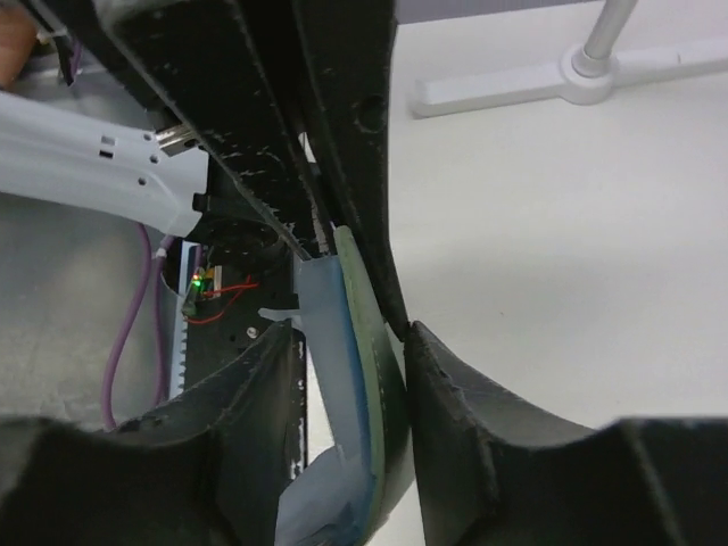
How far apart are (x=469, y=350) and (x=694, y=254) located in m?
0.225

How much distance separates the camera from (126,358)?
472 millimetres

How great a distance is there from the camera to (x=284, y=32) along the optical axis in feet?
0.320

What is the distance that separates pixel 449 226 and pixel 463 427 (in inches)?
16.65

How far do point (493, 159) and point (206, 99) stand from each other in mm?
447

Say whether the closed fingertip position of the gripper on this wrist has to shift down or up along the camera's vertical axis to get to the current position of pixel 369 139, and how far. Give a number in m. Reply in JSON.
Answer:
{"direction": "up", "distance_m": 0.049}

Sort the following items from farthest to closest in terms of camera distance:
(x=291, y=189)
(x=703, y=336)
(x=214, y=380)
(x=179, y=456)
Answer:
(x=703, y=336) → (x=291, y=189) → (x=214, y=380) → (x=179, y=456)

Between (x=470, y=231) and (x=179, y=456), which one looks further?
(x=470, y=231)

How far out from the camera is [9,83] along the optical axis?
0.580 m

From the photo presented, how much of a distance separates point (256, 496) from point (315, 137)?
0.257 feet

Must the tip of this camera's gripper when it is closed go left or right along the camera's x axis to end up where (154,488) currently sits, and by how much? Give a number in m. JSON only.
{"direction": "left", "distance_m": 0.017}

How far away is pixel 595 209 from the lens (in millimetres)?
475

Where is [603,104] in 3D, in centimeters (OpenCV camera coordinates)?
(24.7, -17.4, 51.0)

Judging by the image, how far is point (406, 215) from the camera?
19.41 inches

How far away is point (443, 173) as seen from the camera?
504 millimetres

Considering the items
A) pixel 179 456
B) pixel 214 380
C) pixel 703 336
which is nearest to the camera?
pixel 179 456

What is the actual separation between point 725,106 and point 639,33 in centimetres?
11.6

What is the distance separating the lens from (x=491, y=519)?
0.060m

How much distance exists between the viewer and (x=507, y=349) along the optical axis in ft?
1.449

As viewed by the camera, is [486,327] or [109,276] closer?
[486,327]

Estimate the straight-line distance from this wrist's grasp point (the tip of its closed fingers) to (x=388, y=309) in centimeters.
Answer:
1.4

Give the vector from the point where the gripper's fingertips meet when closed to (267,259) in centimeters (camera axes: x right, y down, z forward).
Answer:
(-8.5, -2.9, 30.8)

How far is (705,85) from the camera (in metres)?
0.505

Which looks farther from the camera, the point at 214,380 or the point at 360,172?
the point at 360,172

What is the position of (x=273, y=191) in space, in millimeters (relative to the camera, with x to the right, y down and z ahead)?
(-22, -20, 119)

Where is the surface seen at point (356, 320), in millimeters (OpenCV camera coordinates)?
(-2, 11, 120)

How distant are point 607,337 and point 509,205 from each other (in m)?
0.151
